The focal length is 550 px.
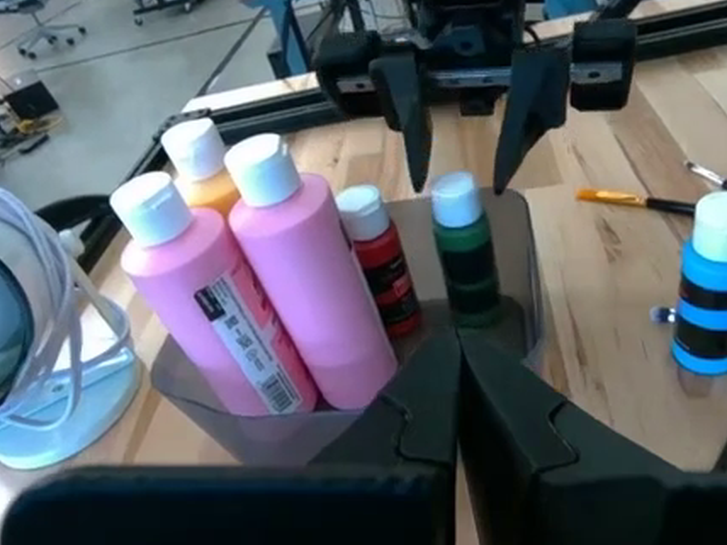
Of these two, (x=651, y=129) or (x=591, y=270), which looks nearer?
(x=591, y=270)

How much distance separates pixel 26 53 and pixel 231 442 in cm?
583.3

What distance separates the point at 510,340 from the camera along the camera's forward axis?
1.093 ft

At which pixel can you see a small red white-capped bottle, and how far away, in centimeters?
[376, 262], 32.0 centimeters

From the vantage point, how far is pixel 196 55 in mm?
4177

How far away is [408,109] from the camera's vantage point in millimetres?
305

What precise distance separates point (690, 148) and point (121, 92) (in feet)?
13.800

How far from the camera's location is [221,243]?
251mm

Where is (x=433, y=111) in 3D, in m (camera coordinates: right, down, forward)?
(0.079, -0.179, 0.605)

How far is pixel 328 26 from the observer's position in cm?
202.9

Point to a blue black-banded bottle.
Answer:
(714, 291)

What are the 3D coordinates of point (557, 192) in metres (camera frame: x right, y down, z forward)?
(0.157, -0.064, 0.430)

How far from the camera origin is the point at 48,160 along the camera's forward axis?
3.317 metres

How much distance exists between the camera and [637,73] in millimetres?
540

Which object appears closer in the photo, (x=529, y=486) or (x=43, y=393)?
(x=529, y=486)

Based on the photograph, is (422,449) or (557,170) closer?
(422,449)

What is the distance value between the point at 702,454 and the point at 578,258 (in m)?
0.155

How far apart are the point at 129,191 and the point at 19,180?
3.502 meters

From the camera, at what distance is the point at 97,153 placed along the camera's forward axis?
10.523 ft
